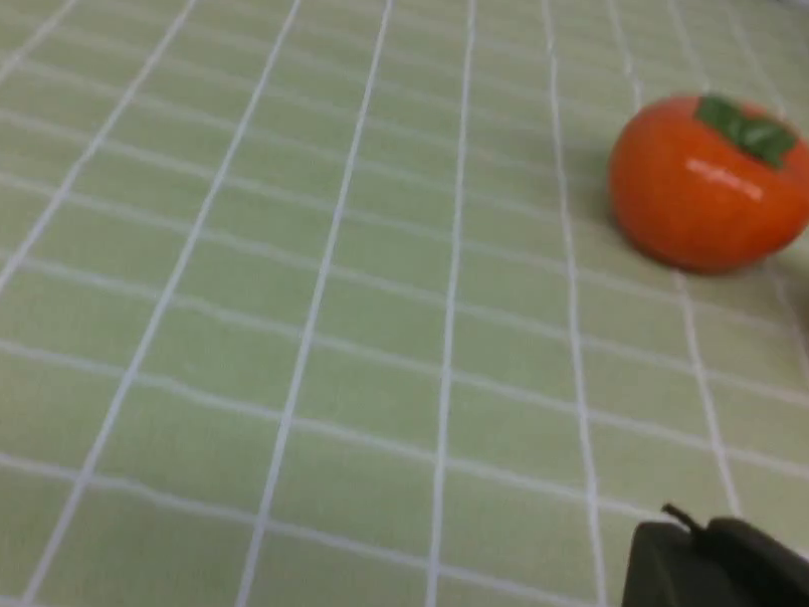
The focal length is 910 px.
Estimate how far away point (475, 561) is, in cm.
23.5
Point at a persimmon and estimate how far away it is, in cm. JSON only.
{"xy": [715, 166], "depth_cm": 33.6}
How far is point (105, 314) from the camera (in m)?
0.264
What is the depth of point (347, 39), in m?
0.440
